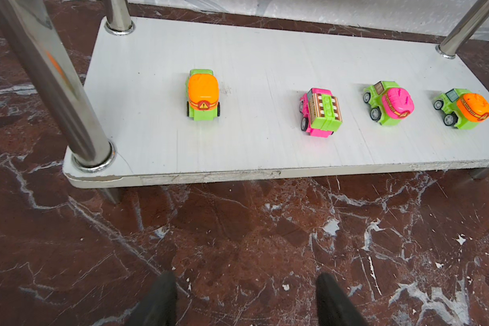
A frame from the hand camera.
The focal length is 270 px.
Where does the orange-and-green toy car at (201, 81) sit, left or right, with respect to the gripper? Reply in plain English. In the photo, the orange-and-green toy car at (201, 81) is found to the left of the gripper.
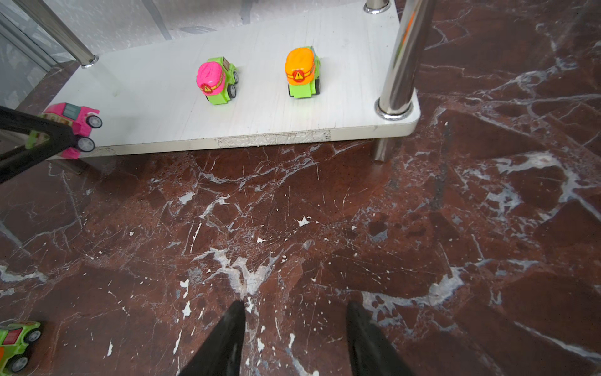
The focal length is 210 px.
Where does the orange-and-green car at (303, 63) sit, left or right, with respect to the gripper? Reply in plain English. In the photo, the orange-and-green car at (303, 63) is found to the right of the gripper.
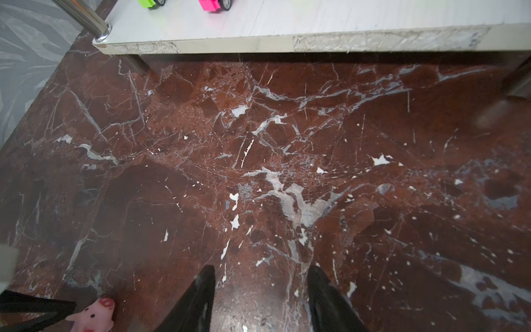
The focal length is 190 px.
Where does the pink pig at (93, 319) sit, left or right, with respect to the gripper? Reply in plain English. In the photo, the pink pig at (93, 319) is found to the left of the gripper.
